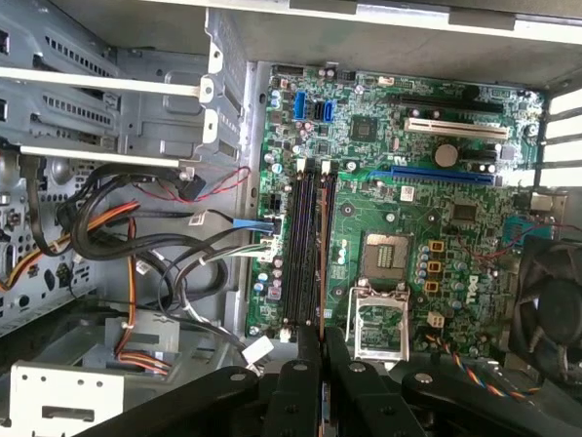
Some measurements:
Find the real distance, not the image one, between the green motherboard at <457, 218> and the CPU socket at <384, 260>. No need to be exact.
Answer: 0.08 m
Find the real distance, not the image one, between the point at <71, 341> and the point at <503, 197>. No need to be exact.
Answer: 0.38 m
Find the real distance, not the image one, between the point at <398, 408> and the point at <515, 258>. No need to be exact.
Answer: 0.31 m
Find the real distance, not the image one, between the point at <70, 289> and the point at <469, 25>. No need to be exact.
Answer: 0.34 m
Is it the case that the point at <71, 341> lies farther from the camera than the green motherboard at <457, 218>? Yes or no?
Answer: no
Guess how far the CPU socket at <384, 260> is from the lens. No need to be exact.
Answer: 0.34 m
Judging by depth only, is the point at <503, 197> nearer to the viewer than the point at <404, 55>? Yes or no?
Answer: no
